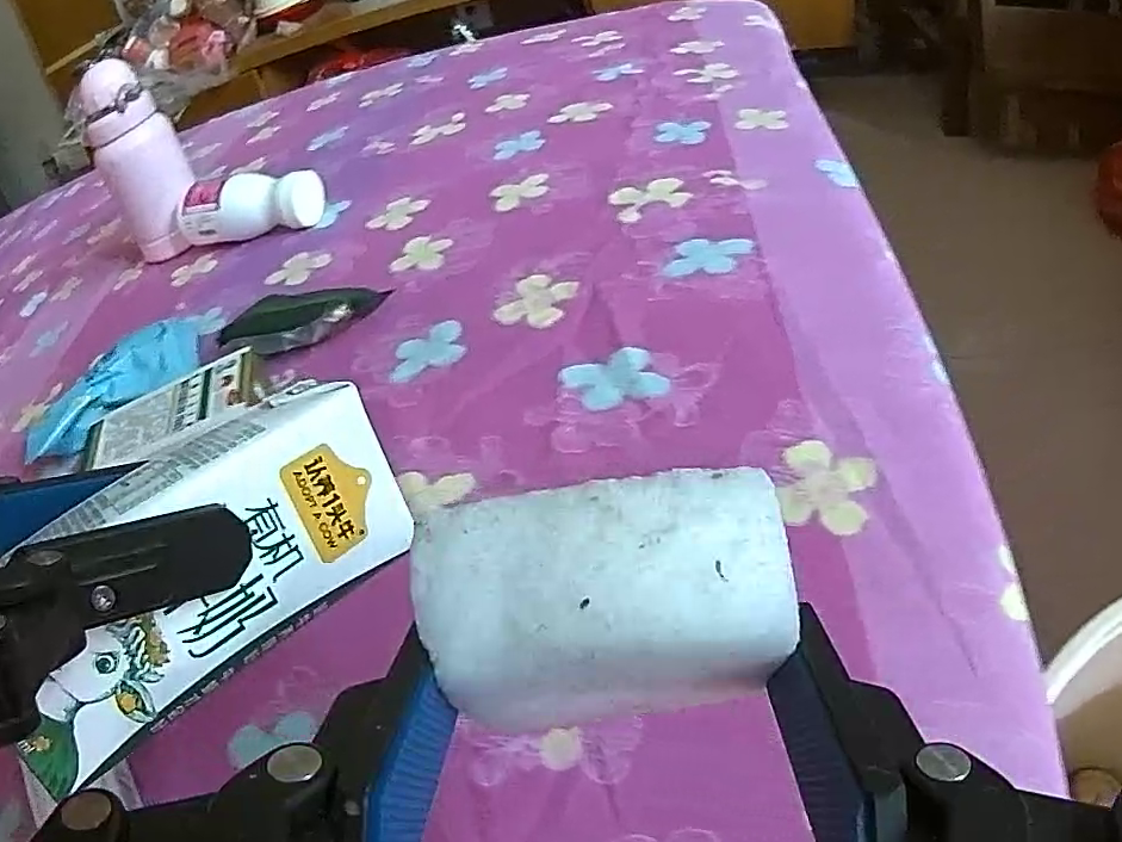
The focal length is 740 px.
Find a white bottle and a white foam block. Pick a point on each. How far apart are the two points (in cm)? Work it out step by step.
White bottle: pixel (241, 205), depth ≈ 45.1 cm
White foam block: pixel (606, 599), depth ≈ 10.0 cm
Offset in the image plane ≈ 31.1 cm
Depth offset = 45.1 - 10.0 = 35.1 cm
Total distance = sqrt(offset in the image plane^2 + depth offset^2) = sqrt(31.1^2 + 35.1^2) = 46.9 cm
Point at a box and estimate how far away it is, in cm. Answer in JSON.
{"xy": [301, 470], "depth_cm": 16.4}
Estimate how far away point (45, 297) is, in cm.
53.7
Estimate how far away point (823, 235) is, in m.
0.348
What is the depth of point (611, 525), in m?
0.107
